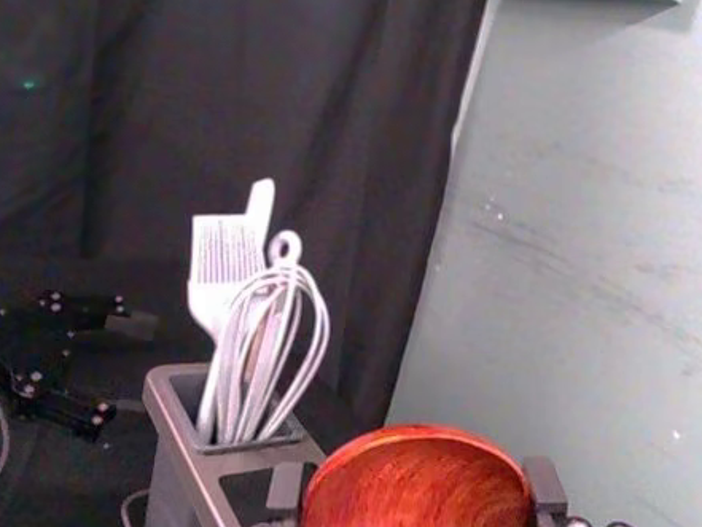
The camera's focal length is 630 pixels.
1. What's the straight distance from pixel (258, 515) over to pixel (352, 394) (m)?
Approximately 0.813m.
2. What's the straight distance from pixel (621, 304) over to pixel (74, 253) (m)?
Approximately 0.692m.
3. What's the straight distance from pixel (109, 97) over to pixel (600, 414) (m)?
Approximately 0.712m.
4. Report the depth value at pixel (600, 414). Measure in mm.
Approximately 748mm.
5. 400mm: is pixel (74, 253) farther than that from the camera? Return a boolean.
True
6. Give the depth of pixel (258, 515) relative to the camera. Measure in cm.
Approximately 24.5cm.
